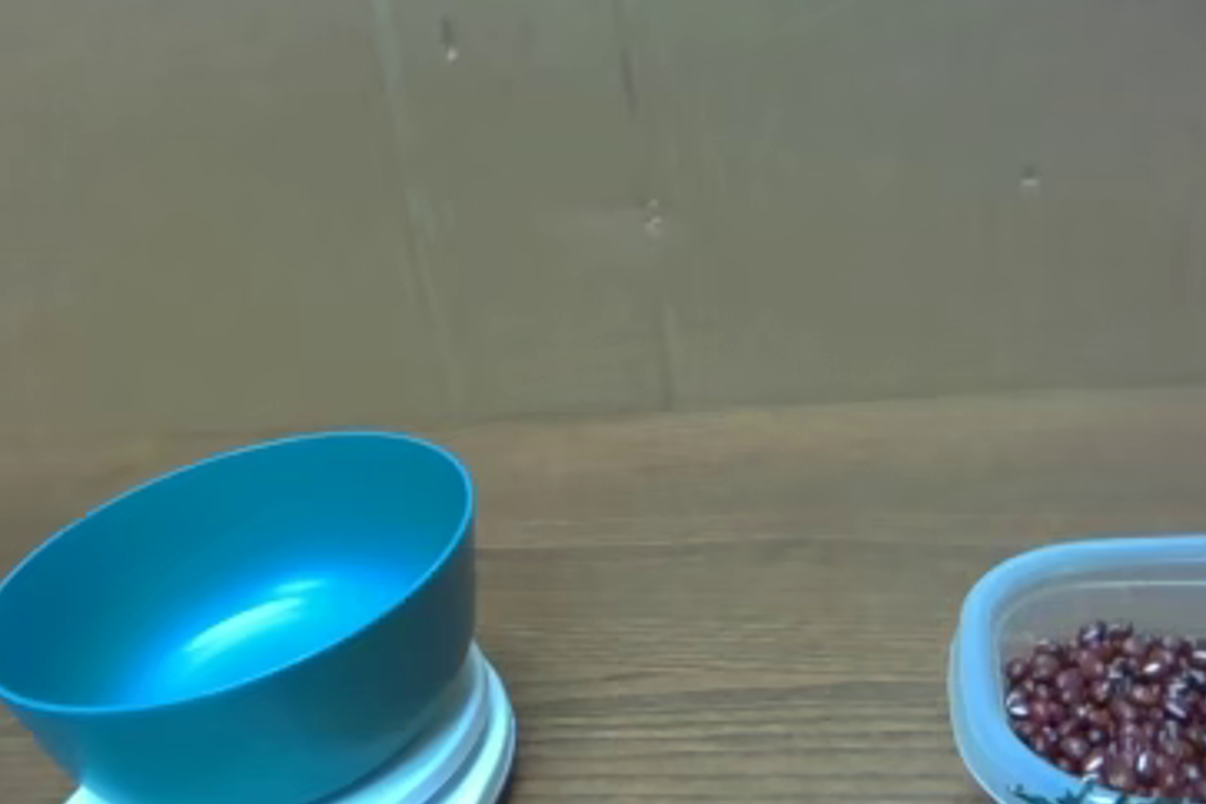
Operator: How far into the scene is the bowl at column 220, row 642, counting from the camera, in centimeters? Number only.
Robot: 42.2
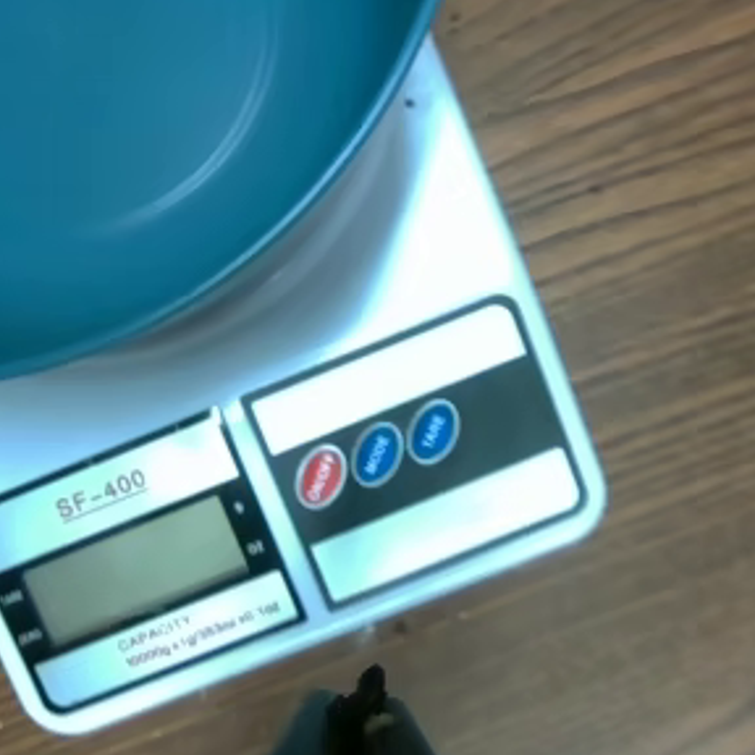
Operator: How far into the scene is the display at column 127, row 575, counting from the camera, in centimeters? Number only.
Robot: 20.4
